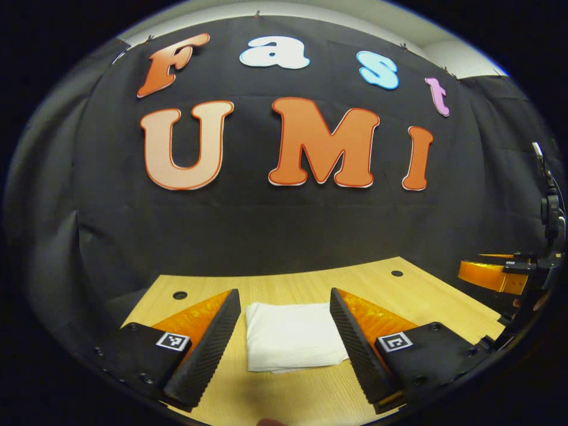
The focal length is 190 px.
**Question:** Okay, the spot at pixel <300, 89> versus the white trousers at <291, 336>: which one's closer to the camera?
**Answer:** the white trousers at <291, 336>

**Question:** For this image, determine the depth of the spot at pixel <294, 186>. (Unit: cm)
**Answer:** 56 cm

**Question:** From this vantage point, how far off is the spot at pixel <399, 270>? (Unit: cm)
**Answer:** 62 cm

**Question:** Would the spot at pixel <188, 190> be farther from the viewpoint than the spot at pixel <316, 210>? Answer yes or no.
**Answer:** no

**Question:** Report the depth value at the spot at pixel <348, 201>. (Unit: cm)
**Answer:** 59 cm

